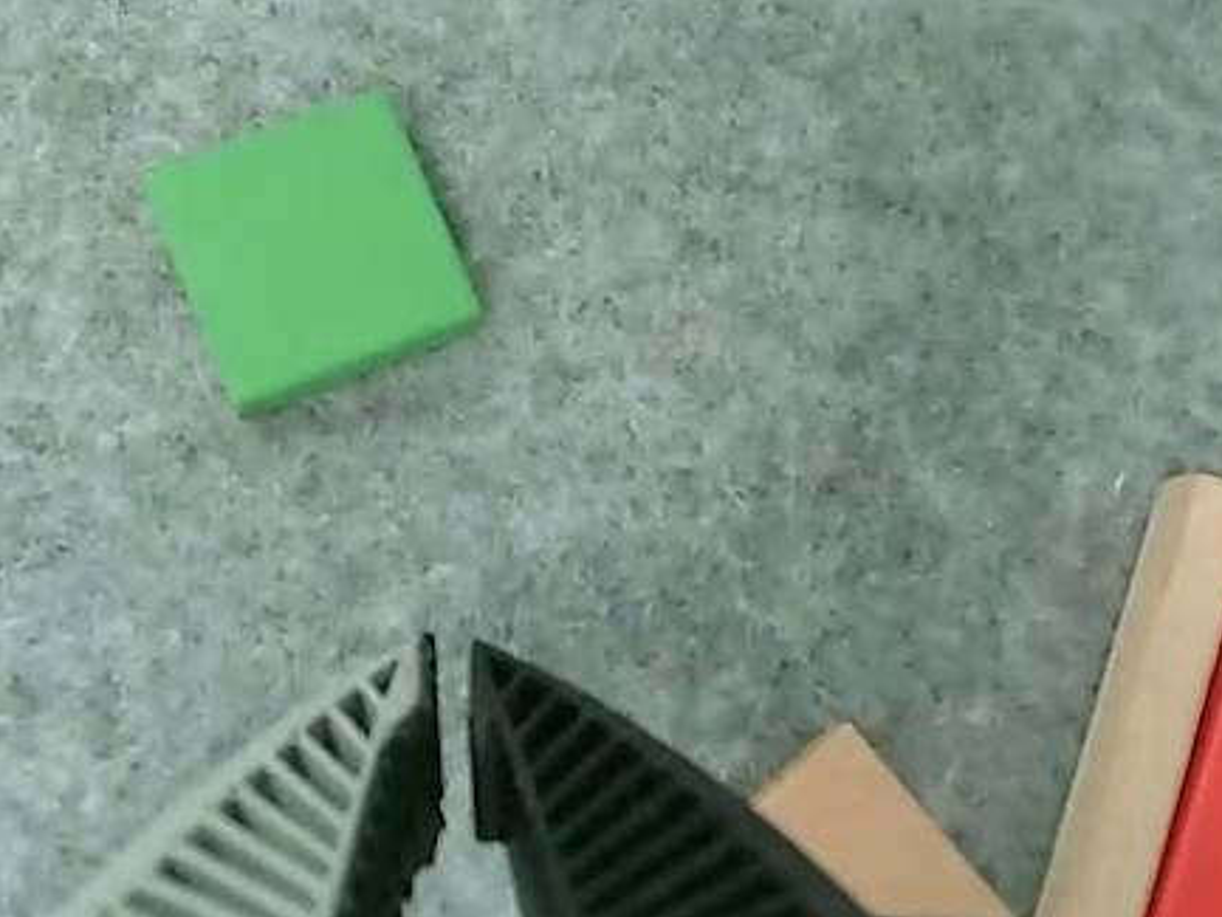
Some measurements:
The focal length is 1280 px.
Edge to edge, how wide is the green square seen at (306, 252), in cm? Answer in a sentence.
The width across the green square seen at (306, 252) works out to 3.6 cm.
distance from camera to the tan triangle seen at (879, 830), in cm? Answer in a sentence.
The range from the camera to the tan triangle seen at (879, 830) is 16.6 cm.
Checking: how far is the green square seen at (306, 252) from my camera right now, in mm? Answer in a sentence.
Seen from the camera, the green square seen at (306, 252) lies at a depth of 172 mm.
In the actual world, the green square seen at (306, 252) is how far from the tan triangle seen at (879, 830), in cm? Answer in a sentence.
Between the green square seen at (306, 252) and the tan triangle seen at (879, 830), the distance is 10.7 cm.
